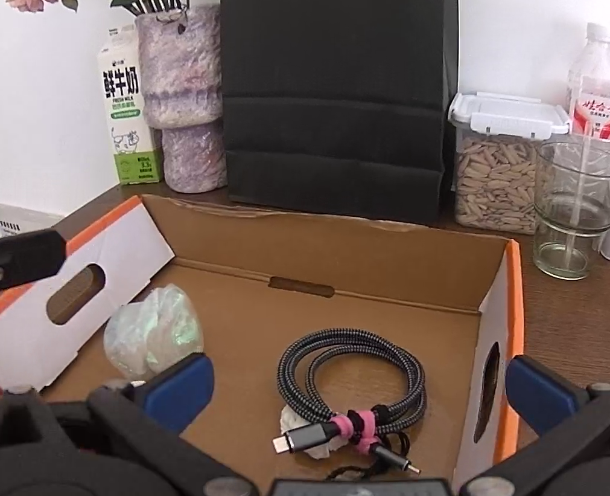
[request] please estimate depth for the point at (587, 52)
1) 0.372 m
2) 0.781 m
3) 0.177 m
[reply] 1) 0.372 m
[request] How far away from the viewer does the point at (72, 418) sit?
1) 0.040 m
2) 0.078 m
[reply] 2) 0.078 m
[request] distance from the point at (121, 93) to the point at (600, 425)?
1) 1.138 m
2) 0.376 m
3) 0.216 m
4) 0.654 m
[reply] 4) 0.654 m
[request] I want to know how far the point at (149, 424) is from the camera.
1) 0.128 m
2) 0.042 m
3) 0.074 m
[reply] 3) 0.074 m
